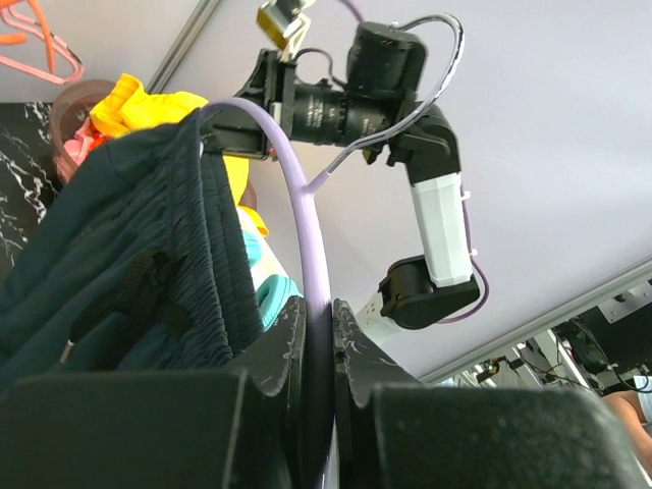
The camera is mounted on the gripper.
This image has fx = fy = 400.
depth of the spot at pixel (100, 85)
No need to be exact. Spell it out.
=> thirty-two inches
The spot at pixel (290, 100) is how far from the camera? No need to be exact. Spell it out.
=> fifteen inches
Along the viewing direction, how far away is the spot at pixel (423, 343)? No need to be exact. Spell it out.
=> forty inches
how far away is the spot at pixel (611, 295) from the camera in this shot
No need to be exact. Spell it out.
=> thirty-two inches
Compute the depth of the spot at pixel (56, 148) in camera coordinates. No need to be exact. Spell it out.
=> twenty-six inches
